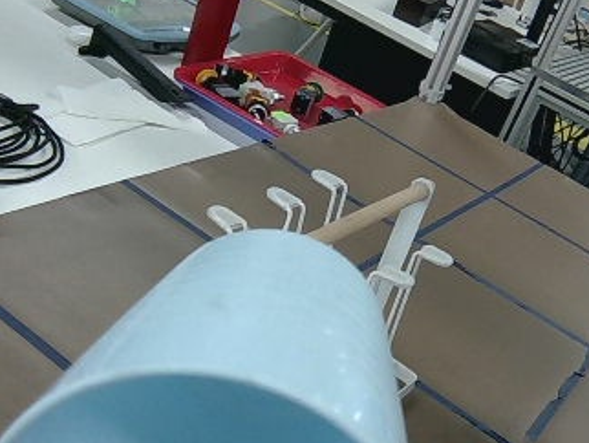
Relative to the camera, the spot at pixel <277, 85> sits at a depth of 146.3 centimetres.
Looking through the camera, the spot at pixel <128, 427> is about 19.6 centimetres away.
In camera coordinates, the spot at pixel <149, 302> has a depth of 17.6 centimetres.
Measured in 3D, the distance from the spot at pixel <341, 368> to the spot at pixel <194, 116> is 113.5 centimetres.
